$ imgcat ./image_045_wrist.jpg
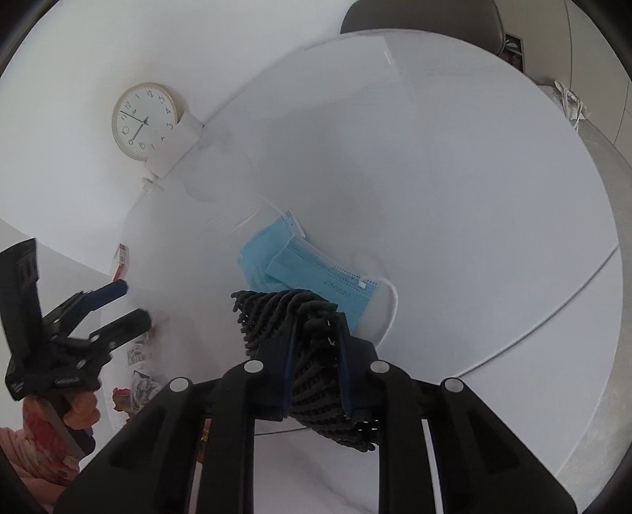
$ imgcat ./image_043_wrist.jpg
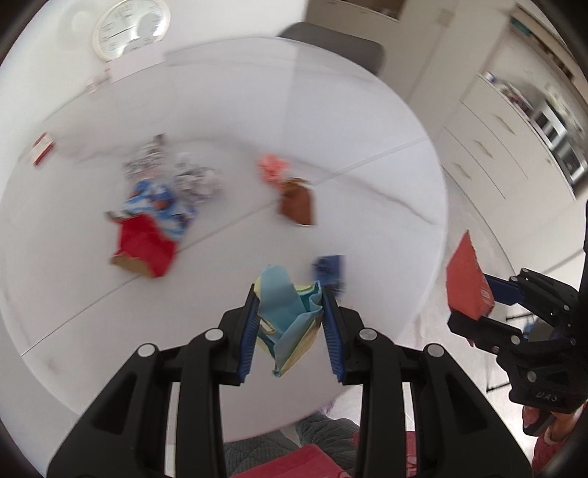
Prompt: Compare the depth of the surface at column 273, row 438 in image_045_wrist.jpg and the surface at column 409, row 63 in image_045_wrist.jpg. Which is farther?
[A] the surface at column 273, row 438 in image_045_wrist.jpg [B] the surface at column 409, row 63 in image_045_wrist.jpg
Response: [B] the surface at column 409, row 63 in image_045_wrist.jpg

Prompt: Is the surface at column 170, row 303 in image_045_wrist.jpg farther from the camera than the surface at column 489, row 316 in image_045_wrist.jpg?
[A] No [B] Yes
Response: [B] Yes

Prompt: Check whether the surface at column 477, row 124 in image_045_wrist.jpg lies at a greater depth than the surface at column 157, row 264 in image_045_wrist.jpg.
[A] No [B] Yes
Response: [A] No

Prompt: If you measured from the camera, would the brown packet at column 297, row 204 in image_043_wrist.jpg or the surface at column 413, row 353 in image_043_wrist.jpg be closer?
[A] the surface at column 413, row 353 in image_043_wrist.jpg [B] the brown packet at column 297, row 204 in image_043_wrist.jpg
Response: [A] the surface at column 413, row 353 in image_043_wrist.jpg

